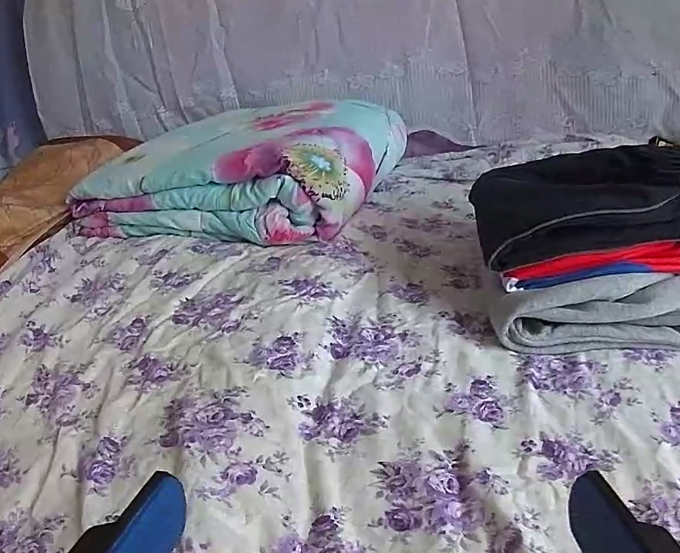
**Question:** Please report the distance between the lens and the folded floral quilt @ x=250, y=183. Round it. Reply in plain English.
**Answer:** 0.56 m.

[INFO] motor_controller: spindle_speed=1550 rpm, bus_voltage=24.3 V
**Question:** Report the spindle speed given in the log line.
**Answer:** 1550 rpm

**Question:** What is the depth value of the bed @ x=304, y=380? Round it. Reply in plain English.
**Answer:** The camera is 0.34 m from the bed @ x=304, y=380.

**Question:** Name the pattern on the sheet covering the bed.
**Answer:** Purple flowers on a whitish background

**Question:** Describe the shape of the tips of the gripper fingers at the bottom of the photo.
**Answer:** Rounded

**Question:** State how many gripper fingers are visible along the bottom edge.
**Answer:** There are two gripper fingers visible.

